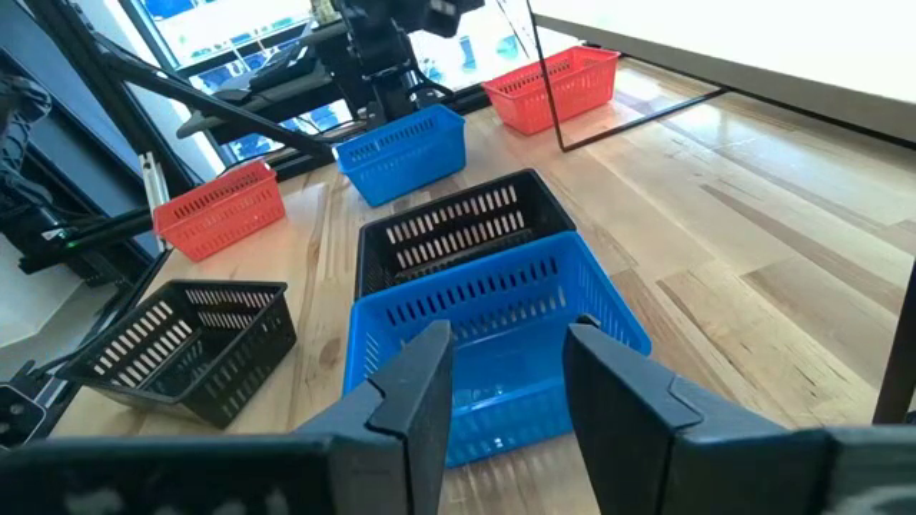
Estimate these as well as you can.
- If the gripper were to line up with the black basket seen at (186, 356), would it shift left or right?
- For alignment with the black basket seen at (186, 356), the direction of travel is left.
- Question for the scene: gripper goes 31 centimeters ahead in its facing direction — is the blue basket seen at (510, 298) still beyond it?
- nope
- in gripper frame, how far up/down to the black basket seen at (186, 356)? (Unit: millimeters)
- The up/down move of the end effector in its own frame that lines it up with the black basket seen at (186, 356) is 162 millimeters down.
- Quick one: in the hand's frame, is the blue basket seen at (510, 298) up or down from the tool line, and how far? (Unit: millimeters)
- The up/down move of the end effector in its own frame that lines it up with the blue basket seen at (510, 298) is 79 millimeters down.
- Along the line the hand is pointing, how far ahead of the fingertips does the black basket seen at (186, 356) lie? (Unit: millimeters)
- Depth-wise, along the approach, the black basket seen at (186, 356) lies in front of the fingers by 244 millimeters.
